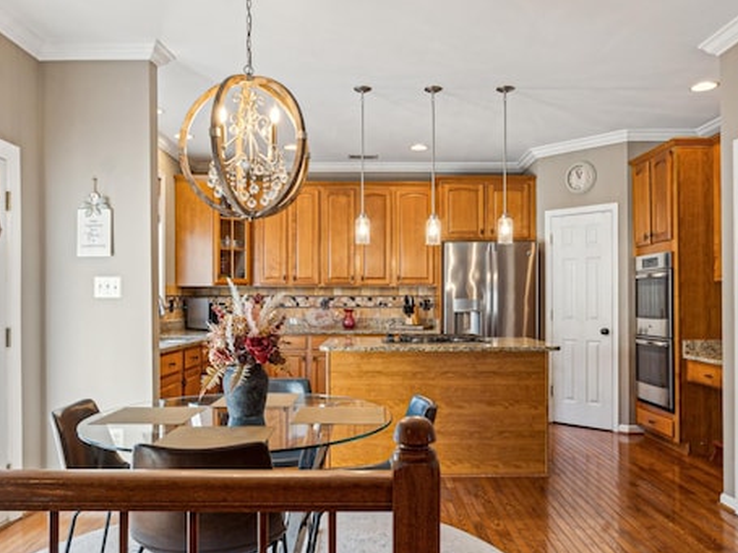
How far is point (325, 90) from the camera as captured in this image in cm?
440

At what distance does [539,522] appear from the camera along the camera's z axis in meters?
3.25

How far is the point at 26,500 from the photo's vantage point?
3.24 feet

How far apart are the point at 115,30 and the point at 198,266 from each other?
10.2 ft

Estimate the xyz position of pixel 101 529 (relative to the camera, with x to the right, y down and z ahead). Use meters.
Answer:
(-1.36, 1.29, 3.15)

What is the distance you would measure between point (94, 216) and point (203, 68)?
1.18 metres

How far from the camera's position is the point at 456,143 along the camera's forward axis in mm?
5822

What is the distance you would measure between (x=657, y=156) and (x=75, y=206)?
14.1 feet

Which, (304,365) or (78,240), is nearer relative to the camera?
(78,240)

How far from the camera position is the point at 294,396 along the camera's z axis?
9.68ft

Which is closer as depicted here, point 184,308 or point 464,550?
point 464,550

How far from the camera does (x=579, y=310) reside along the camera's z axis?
578 centimetres

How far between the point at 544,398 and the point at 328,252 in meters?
2.96

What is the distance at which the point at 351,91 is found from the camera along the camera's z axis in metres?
4.43

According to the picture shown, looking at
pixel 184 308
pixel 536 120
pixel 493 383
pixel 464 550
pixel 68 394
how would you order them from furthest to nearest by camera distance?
pixel 184 308
pixel 536 120
pixel 493 383
pixel 68 394
pixel 464 550

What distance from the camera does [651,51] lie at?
12.2 feet

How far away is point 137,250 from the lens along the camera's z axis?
3.56m

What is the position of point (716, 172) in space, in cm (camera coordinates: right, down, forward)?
(264, -79, 471)

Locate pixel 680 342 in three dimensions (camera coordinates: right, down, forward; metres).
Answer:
(2.40, 0.51, 4.75)

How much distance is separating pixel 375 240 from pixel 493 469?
9.66 ft

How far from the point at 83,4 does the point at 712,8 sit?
3154mm

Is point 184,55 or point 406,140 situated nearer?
point 184,55

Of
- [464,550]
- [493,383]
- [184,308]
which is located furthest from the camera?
[184,308]
